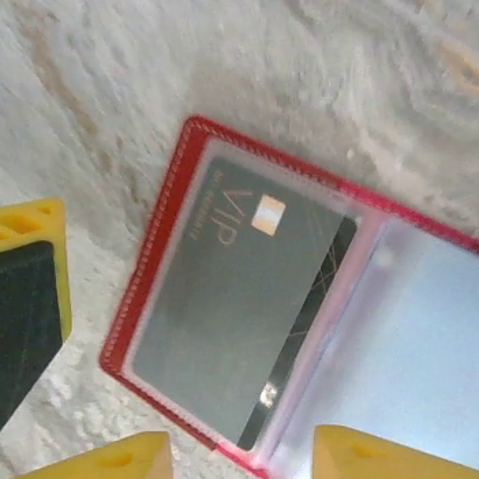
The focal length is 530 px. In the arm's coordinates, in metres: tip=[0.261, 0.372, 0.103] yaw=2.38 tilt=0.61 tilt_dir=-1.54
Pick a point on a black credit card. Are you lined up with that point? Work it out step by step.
Black credit card: at (259, 250)
Where the gripper would land if it went straight down: (359, 354)
Gap right in the image: about -0.032 m
Gap up in the image: about 0.033 m
Image right, in the arm's axes = (cos(yaw), sin(yaw)) = (cos(2.38), sin(2.38)) = (-0.724, 0.690)
Image up, in the arm's axes = (-sin(yaw), cos(yaw)) = (-0.690, -0.724)
Move = gap right * image right + gap up * image up = -0.032 * (-0.724, 0.690) + 0.033 * (-0.690, -0.724) = (0.000, -0.046) m
Target = tip + move = (0.261, 0.372) + (0.000, -0.046) = (0.261, 0.326) m
Distance to move = sqrt(0.000^2 + (-0.046)^2) = 0.046 m
Lined up (within 0.02 m)? 0.046 >= 0.02, so no
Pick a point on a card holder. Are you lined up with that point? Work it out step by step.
Card holder: at (294, 302)
Where the gripper would land if it went straight down: (359, 354)
Gap right in the image: about -0.021 m
Gap up in the image: about 0.016 m
Image right, in the arm's axes = (cos(yaw), sin(yaw)) = (cos(2.38), sin(2.38)) = (-0.724, 0.690)
Image up, in the arm's axes = (-sin(yaw), cos(yaw)) = (-0.690, -0.724)
Move = gap right * image right + gap up * image up = -0.021 * (-0.724, 0.690) + 0.016 * (-0.690, -0.724) = (0.004, -0.026) m
Target = tip + move = (0.261, 0.372) + (0.004, -0.026) = (0.265, 0.346) m
Distance to move = sqrt(0.004^2 + (-0.026)^2) = 0.026 m
Lined up (within 0.02 m)? 0.026 >= 0.02, so no
